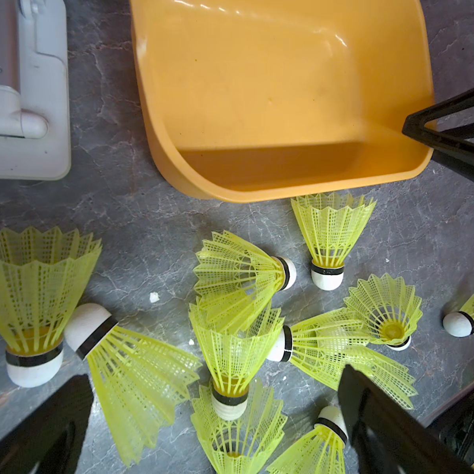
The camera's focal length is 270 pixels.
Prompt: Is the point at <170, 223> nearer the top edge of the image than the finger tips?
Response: yes

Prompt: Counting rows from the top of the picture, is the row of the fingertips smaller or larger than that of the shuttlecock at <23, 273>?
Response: larger

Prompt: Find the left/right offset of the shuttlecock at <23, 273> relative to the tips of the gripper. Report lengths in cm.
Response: left 8.3 cm

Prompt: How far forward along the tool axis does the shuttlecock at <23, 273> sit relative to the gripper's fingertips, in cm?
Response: 3.3 cm

